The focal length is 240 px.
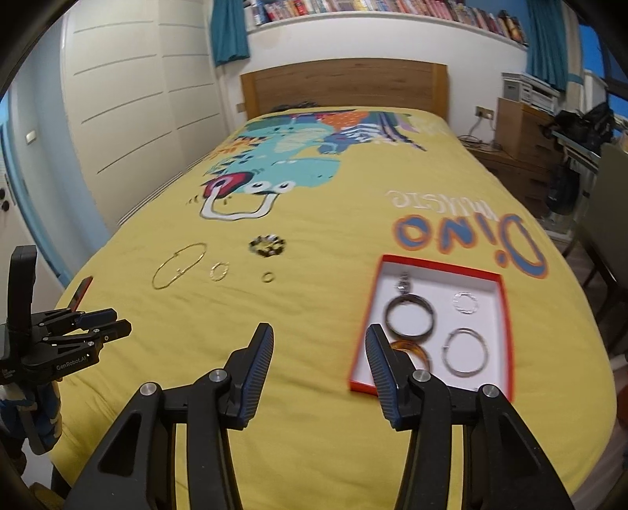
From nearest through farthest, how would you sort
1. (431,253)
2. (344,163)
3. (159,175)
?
(431,253), (344,163), (159,175)

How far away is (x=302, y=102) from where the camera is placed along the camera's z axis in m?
1.520

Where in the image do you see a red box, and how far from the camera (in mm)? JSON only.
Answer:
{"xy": [506, 314], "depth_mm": 258}

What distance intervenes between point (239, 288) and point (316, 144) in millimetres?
835

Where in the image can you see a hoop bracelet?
(219, 272)

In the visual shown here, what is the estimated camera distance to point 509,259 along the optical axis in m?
0.359

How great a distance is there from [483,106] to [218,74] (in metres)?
2.175

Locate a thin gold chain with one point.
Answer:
[178, 265]

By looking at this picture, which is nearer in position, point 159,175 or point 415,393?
point 415,393

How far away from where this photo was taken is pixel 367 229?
1.513 ft

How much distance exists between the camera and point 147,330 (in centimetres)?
34.7

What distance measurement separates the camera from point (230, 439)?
215mm

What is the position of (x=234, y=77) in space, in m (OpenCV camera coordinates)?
(-0.710, -1.603, 1.471)

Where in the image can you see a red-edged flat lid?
(80, 292)

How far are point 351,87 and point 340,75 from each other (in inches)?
5.04

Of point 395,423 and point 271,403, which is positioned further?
point 271,403

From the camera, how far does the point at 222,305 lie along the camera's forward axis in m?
0.373

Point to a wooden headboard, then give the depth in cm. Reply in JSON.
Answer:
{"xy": [345, 84], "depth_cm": 137.2}

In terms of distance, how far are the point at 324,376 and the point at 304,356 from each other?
0.124 feet

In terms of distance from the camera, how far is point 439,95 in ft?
4.087

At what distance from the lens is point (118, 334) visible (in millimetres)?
184

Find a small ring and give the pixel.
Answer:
[269,277]

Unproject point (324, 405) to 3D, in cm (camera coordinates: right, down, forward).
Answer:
(0.6, 15.6, 24.3)
